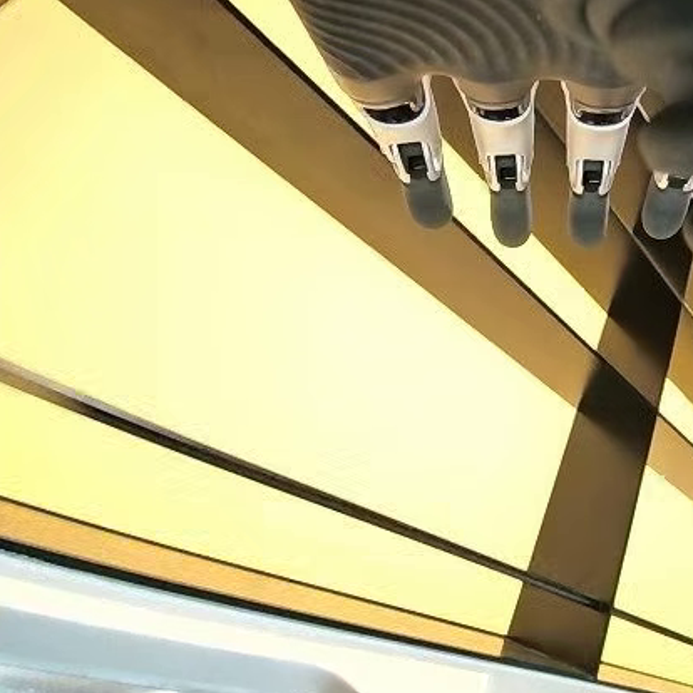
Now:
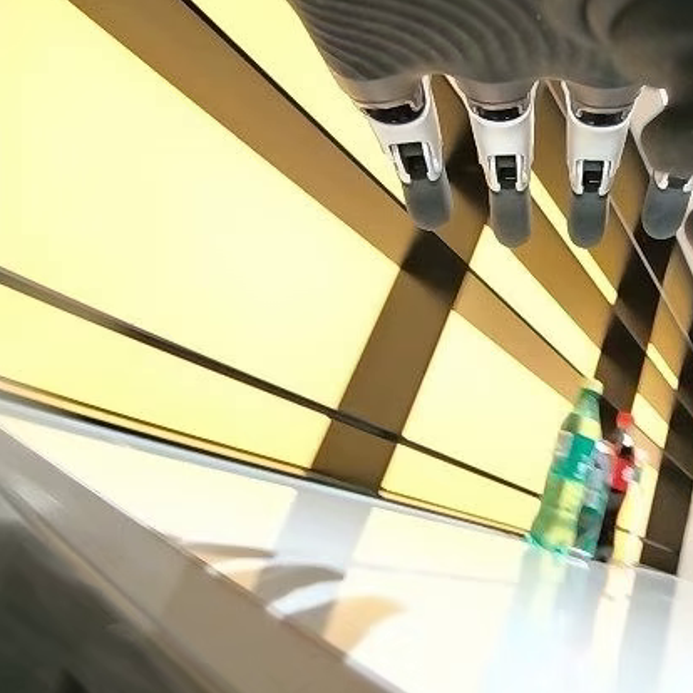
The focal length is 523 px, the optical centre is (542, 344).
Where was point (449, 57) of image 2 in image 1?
on the gripper
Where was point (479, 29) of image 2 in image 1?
on the gripper
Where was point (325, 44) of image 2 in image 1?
on the gripper
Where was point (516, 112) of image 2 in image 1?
on the gripper
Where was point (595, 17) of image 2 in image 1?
on the gripper
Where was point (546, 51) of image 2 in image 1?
on the gripper
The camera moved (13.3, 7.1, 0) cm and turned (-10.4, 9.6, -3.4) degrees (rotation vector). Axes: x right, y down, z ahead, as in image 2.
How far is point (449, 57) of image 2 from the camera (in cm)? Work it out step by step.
In image 1: it moves with the camera, so can't triangulate
Estimated depth ~ 8.9 cm
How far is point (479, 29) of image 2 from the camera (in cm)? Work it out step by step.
In image 1: it moves with the camera, so can't triangulate
Estimated depth ~ 8.1 cm
